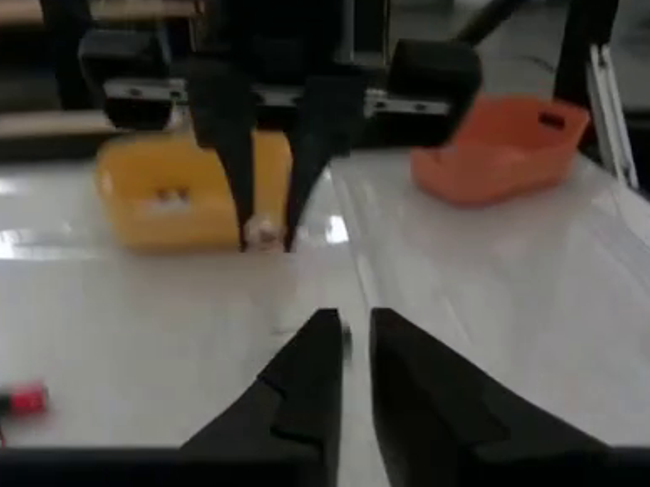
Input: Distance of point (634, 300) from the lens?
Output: Approximately 36.8 centimeters.
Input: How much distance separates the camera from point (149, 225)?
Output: Approximately 39.8 centimeters.
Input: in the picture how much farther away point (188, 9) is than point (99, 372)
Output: Approximately 218.7 centimeters.
